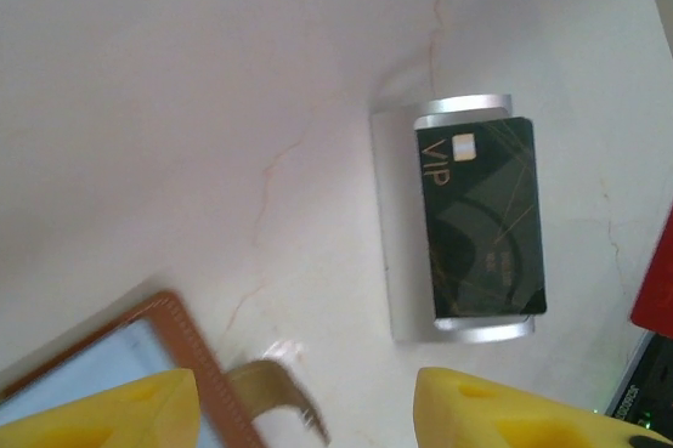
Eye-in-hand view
From the fingertips, the distance to the dark credit card marked VIP at 480,221 comes to 14.0 cm.
For the fingers to line up with the silver tray at 401,294, the hand should shift 4.5 cm right.
The z-distance from the camera to the silver tray at 401,294 is 22.0 cm.
